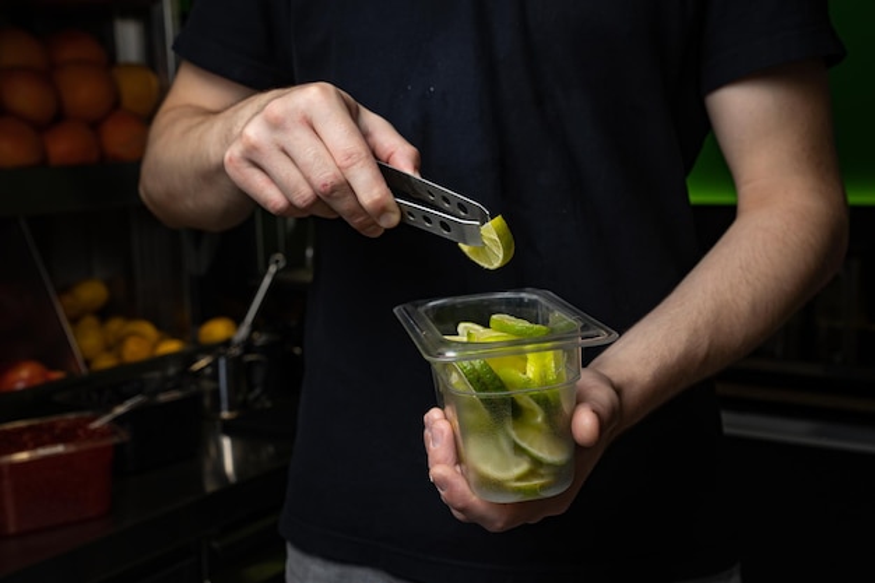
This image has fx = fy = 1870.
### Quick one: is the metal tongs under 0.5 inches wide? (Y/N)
N.

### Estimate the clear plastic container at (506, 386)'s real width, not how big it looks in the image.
4.4 inches.

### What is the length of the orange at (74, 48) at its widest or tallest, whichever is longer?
3.5 inches.

